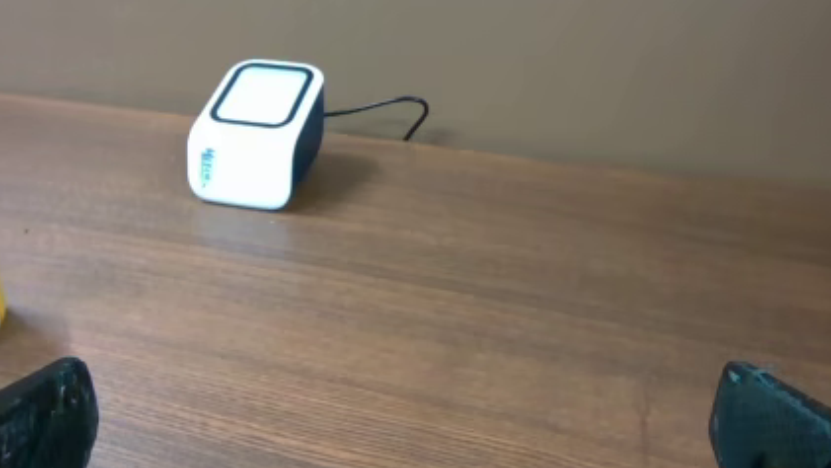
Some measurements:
find the forward offset of the white barcode scanner from the fingertips along the approach axis
In inches, please.
Answer: about 15.5 in
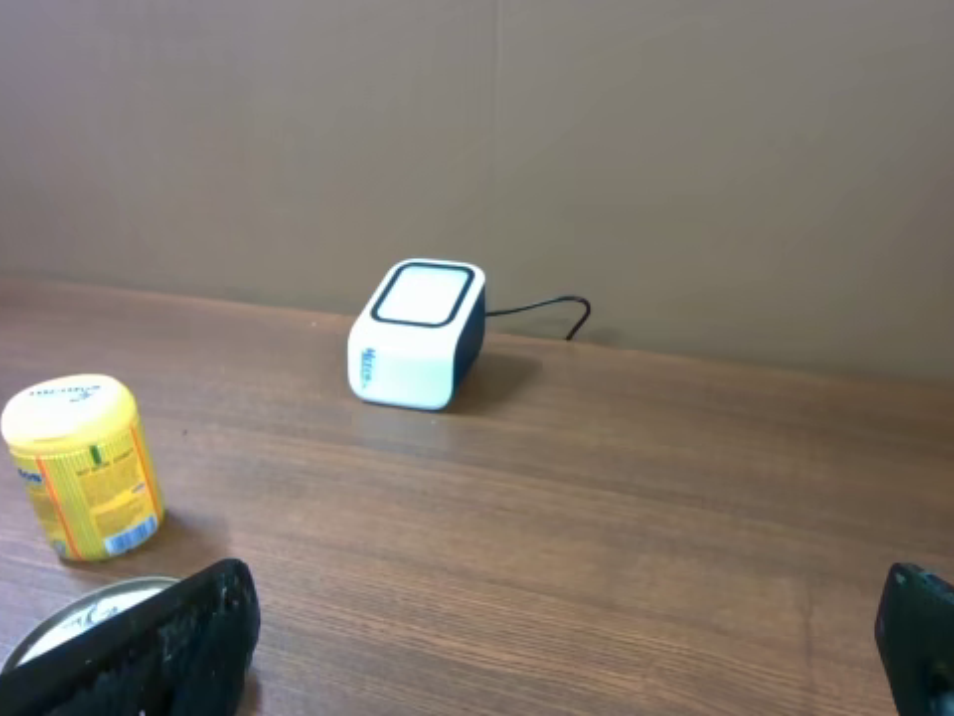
find the forward offset of the white barcode scanner from the fingertips along the approach axis
In inches, please.
Answer: about 15.5 in
